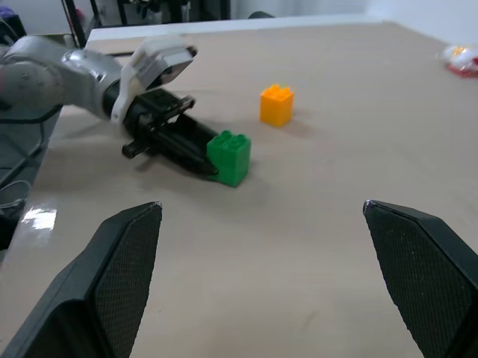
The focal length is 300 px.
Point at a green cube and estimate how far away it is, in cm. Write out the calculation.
Position in the image: (229, 158)
Endpoints: (228, 130), (228, 185)
Span in the image = 185 - 130 = 55 px
Physical span ~ 5.3 cm
Distance from the camera = focal length * physical span / span in the image = 300 * 5.3 / 55 = 28.9 cm
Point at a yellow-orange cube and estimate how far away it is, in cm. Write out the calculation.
Position in the image: (276, 104)
Endpoints: (275, 126), (277, 85)
Span in the image = sqrt((277 - 275)**2 + (126 - 85)**2) = 41 px
Physical span ~ 5.4 cm
Distance from the camera = focal length * physical span / span in the image = 300 * 5.4 / 41 = 39.5 cm
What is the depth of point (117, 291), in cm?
6.6
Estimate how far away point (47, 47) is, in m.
0.299
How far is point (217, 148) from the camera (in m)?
0.273
